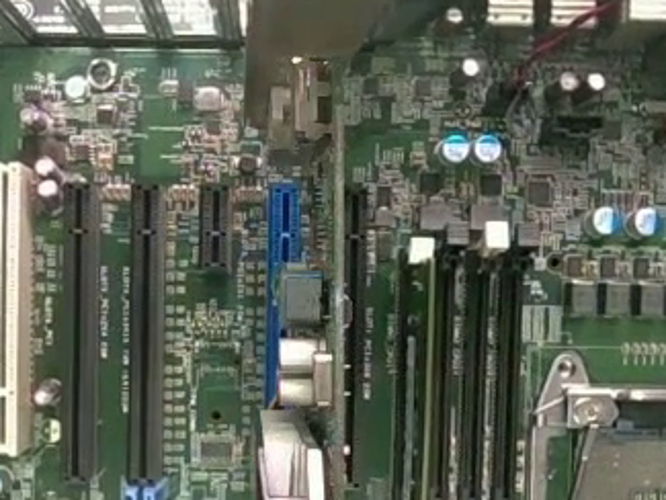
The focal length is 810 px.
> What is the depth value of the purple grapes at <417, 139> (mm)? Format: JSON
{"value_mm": null}
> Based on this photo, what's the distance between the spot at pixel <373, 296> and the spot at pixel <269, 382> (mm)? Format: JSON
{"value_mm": 41}
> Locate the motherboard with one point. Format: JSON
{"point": [199, 357]}
